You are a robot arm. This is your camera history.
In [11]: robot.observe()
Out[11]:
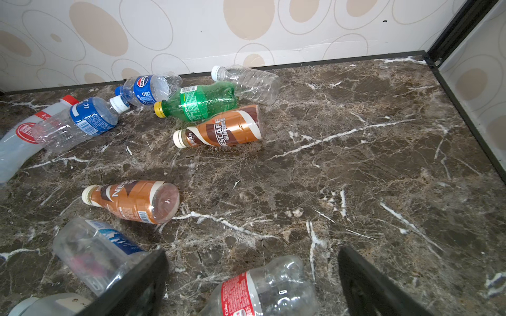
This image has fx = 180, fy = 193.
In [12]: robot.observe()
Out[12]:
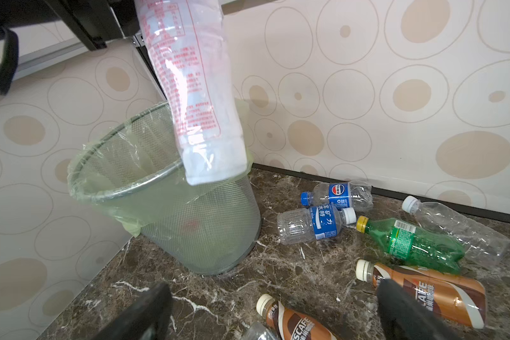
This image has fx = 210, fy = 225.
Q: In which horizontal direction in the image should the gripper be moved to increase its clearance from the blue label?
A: left
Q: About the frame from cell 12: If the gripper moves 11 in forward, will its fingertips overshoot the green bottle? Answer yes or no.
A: yes
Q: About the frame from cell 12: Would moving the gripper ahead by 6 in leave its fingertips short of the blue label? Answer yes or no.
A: yes
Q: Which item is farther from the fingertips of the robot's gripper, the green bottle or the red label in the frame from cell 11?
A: the green bottle
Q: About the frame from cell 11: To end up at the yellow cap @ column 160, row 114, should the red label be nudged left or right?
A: left
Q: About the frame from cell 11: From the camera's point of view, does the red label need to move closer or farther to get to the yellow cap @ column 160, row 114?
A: farther
